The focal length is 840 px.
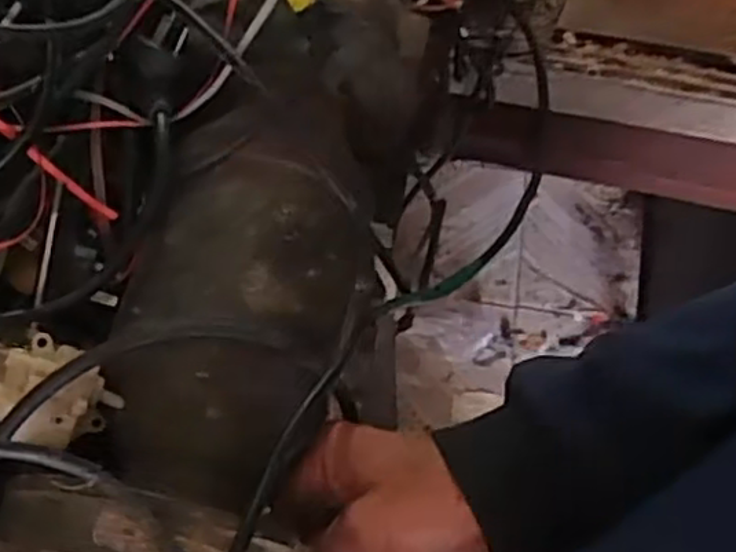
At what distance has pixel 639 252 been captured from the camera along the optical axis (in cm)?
176.6

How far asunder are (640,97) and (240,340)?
567 millimetres

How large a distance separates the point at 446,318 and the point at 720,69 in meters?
0.788

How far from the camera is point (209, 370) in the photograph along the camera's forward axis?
0.388 m

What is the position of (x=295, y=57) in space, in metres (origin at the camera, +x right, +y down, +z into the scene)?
(-0.045, -0.128, 0.507)

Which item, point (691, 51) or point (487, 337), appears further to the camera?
point (487, 337)

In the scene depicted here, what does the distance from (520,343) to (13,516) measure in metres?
1.331

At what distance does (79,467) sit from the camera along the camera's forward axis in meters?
0.322

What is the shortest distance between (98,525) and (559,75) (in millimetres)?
642

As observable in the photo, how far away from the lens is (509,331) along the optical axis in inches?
63.39

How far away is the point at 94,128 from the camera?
0.469m

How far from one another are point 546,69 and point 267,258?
492mm

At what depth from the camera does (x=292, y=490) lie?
0.400 meters

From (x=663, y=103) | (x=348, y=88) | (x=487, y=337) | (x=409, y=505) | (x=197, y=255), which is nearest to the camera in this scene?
(x=409, y=505)

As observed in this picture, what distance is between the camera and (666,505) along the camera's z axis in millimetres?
324

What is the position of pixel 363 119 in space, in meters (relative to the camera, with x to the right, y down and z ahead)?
(-0.005, -0.099, 0.554)

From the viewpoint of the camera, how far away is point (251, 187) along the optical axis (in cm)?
43.9

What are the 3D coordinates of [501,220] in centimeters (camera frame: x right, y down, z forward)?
(25.3, -10.5, 174.0)

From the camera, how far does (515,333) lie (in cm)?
161.3

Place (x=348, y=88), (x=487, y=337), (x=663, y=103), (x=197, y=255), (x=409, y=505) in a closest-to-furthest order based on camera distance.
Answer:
(x=409, y=505) → (x=197, y=255) → (x=348, y=88) → (x=663, y=103) → (x=487, y=337)

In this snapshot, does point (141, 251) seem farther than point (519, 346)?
No

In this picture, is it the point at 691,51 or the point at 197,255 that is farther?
the point at 691,51

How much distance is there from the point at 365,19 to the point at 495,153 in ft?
1.768
